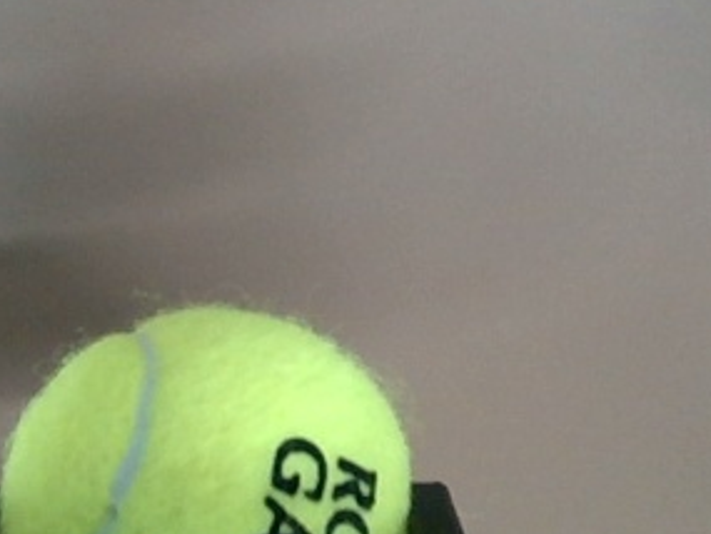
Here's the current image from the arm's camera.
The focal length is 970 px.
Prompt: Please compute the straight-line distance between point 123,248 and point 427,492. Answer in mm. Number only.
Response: 270

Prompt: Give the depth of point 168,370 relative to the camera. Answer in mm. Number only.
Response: 133

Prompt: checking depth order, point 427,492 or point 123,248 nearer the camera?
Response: point 427,492

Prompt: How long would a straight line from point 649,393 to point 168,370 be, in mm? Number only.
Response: 348

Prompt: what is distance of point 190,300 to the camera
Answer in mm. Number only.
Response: 412

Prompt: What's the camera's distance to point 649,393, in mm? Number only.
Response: 442

